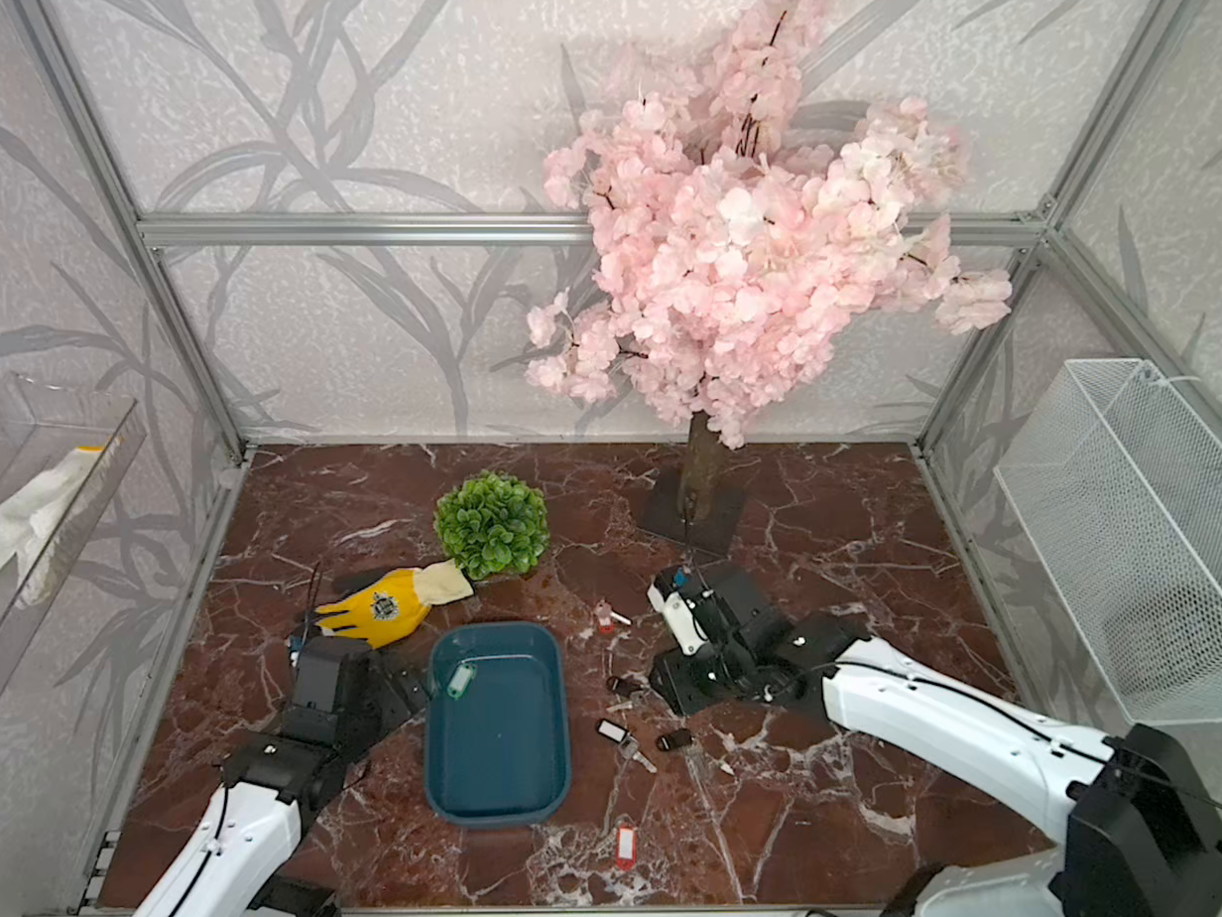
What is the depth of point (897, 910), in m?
0.661
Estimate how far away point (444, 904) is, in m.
0.794
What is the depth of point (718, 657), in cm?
71.2
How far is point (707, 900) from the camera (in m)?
0.789
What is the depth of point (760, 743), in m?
0.902
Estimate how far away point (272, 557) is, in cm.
108.9
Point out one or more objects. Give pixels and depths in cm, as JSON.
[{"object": "green artificial potted plant", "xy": [493, 523], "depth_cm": 95.5}]
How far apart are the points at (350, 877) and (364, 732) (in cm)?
21.9
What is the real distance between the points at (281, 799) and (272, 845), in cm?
3.2
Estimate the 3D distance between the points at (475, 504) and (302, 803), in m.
0.458
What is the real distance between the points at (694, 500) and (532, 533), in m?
0.267
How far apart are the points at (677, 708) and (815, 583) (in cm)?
41.4
